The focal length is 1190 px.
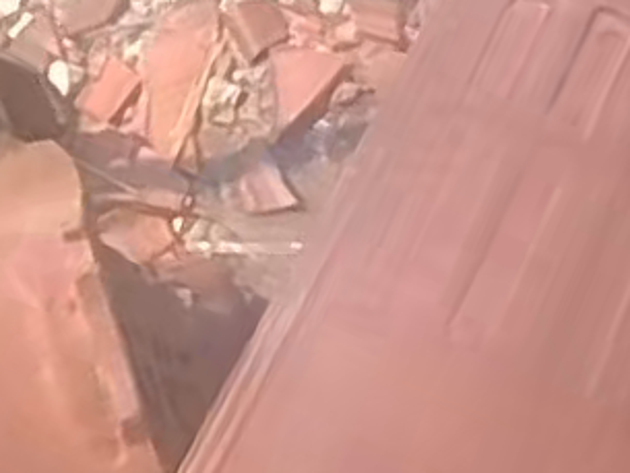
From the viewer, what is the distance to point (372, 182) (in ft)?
1.440

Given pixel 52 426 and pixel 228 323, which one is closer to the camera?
pixel 52 426

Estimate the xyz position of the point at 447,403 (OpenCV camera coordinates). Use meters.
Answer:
(0.046, 0.058, 0.408)

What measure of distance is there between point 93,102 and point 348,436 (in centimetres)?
121.1

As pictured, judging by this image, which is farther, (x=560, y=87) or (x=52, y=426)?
(x=52, y=426)

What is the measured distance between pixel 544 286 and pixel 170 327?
0.656 meters

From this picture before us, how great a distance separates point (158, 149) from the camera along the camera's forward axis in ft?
5.021

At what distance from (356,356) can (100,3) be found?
1.339 m

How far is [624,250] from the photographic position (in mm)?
423

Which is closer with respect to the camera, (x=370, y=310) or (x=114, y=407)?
(x=370, y=310)

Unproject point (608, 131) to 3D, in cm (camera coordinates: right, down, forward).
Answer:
(10.7, -3.8, 43.4)

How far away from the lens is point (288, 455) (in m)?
0.399

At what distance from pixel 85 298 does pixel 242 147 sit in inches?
35.14

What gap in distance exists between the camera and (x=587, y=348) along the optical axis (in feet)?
1.360

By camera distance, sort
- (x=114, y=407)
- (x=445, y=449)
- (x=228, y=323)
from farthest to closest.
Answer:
(x=228, y=323) → (x=114, y=407) → (x=445, y=449)

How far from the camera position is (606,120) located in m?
0.435

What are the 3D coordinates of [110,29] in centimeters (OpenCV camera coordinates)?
(-27.4, -27.6, 161.5)

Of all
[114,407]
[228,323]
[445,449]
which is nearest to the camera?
[445,449]

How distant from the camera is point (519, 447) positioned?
40.4cm

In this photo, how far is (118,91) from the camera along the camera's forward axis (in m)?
1.562

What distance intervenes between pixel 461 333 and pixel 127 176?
114.0 centimetres

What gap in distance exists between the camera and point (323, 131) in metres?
1.539

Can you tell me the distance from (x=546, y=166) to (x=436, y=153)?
4.0 centimetres
